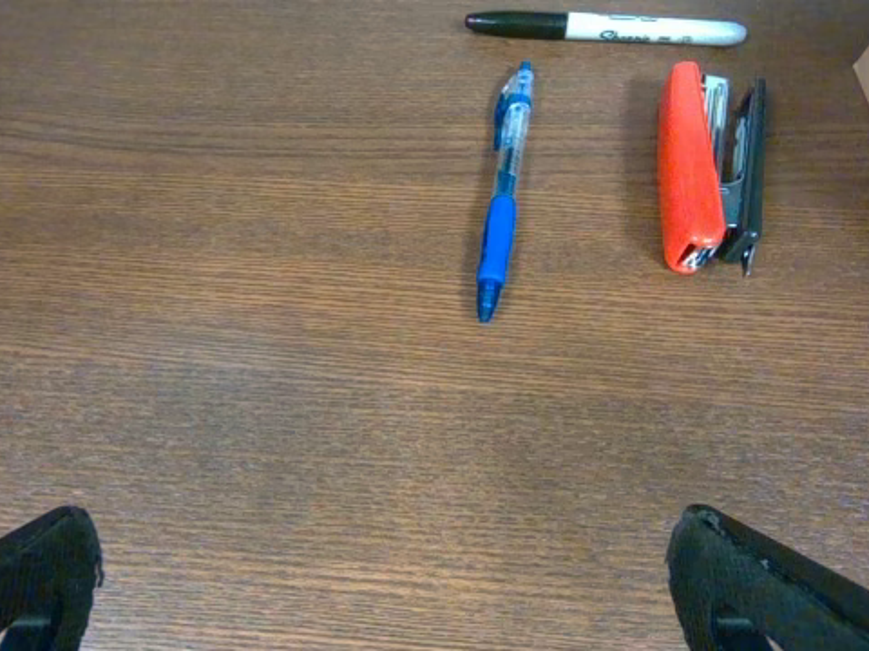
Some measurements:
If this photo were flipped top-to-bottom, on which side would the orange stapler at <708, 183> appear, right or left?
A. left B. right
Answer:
B.
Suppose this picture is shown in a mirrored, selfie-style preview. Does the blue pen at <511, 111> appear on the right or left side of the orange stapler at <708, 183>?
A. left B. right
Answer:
B.
